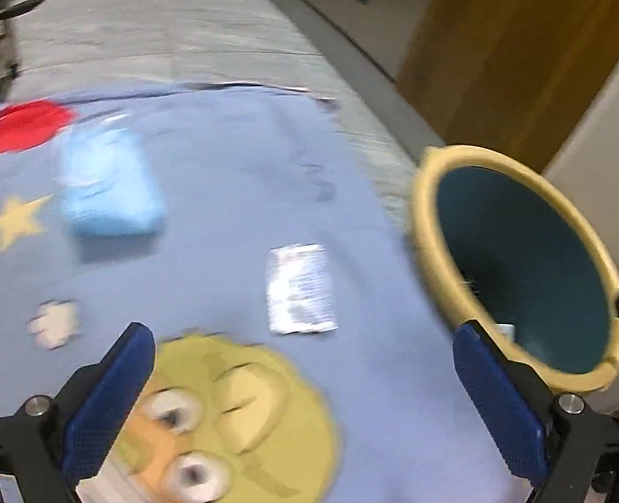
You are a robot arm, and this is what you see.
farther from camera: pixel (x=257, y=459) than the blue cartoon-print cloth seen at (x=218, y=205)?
no
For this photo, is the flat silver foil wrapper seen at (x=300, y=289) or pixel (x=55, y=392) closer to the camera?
pixel (x=55, y=392)
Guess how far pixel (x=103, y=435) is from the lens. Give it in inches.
approx. 2.9 in
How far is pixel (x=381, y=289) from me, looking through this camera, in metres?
approx. 0.241 m
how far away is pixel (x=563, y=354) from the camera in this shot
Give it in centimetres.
approx. 32.3 cm
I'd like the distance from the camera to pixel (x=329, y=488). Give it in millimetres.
approx. 162 mm
